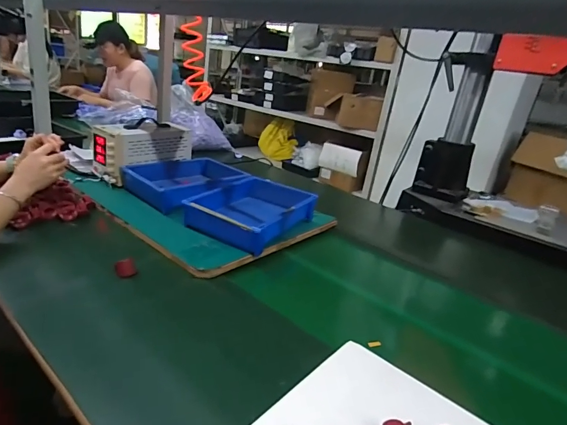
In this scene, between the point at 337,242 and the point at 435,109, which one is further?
the point at 435,109

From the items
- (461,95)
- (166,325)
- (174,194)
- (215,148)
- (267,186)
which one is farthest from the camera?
(215,148)

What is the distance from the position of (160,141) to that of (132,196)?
191mm

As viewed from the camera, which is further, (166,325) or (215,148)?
(215,148)

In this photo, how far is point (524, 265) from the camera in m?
1.07

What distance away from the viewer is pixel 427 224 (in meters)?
1.31

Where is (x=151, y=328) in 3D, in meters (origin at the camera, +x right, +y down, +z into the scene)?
(-0.215, 0.188, 0.607)

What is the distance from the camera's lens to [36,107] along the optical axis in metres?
1.07

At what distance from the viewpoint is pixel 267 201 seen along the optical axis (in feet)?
3.47

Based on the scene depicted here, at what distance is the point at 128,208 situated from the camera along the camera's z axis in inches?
37.12

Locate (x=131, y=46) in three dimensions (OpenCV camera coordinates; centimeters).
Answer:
(-91.3, -99.2, 223.1)

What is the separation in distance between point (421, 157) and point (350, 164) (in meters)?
1.53

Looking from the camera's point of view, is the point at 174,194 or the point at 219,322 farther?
the point at 174,194

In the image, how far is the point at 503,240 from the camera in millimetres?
1106

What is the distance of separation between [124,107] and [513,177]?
88.81 inches

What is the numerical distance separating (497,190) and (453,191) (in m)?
1.47

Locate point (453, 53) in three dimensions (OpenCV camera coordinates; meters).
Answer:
(0.533, -0.501, 1.263)

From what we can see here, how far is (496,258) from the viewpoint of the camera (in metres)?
1.14

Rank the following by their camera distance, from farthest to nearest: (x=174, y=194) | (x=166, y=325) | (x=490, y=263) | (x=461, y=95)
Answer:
(x=461, y=95)
(x=490, y=263)
(x=174, y=194)
(x=166, y=325)

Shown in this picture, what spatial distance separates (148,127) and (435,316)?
112.2 centimetres

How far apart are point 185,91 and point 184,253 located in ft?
3.44

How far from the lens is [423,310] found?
1.38 meters

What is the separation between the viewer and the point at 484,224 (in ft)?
3.73
